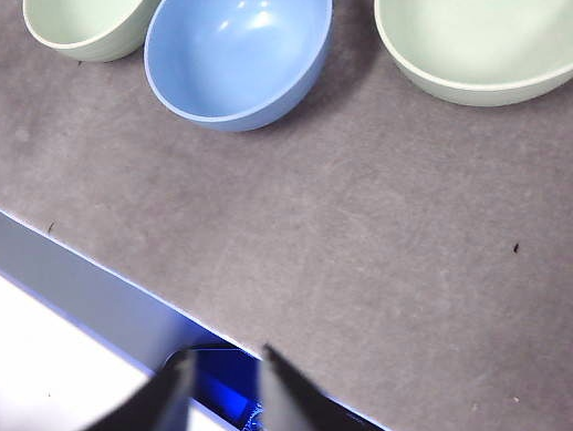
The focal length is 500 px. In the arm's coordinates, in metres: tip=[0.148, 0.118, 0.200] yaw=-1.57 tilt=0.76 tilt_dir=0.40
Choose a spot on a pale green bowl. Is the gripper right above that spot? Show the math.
Pale green bowl: at (482, 52)
Where the gripper would land: (335, 399)
Offset right in the picture ~ 0.108 m
Offset up in the picture ~ 0.215 m
Picture right, in the arm's axes = (cos(yaw), sin(yaw)) = (cos(-1.57), sin(-1.57)) = (0.001, -1.000)
Picture up, in the arm's axes = (-sin(yaw), cos(yaw)) = (1.000, 0.001)
Move = offset right * picture right + offset up * picture up = 0.108 * (0.001, -1.000) + 0.215 * (1.000, 0.001) = (0.215, -0.108) m
New position = tip + move = (0.148, 0.118) + (0.215, -0.108) = (0.363, 0.010) m
Distance to move = sqrt(0.215**2 + (-0.108)**2) = 0.241 m
Lined up (within 0.02 m)? 0.241 >= 0.02, so no
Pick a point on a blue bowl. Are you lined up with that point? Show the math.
Blue bowl: at (232, 63)
Where the gripper would land: (335, 399)
Offset right in the picture ~ -0.063 m
Offset up in the picture ~ 0.253 m
Picture right, in the arm's axes = (cos(yaw), sin(yaw)) = (cos(-1.57), sin(-1.57)) = (0.001, -1.000)
Picture up, in the arm's axes = (-sin(yaw), cos(yaw)) = (1.000, 0.001)
Move = offset right * picture right + offset up * picture up = -0.063 * (0.001, -1.000) + 0.253 * (1.000, 0.001) = (0.253, 0.063) m
New position = tip + move = (0.148, 0.118) + (0.253, 0.063) = (0.401, 0.181) m
Distance to move = sqrt(0.253**2 + 0.063**2) = 0.261 m
Lined up (within 0.02 m)? 0.261 >= 0.02, so no
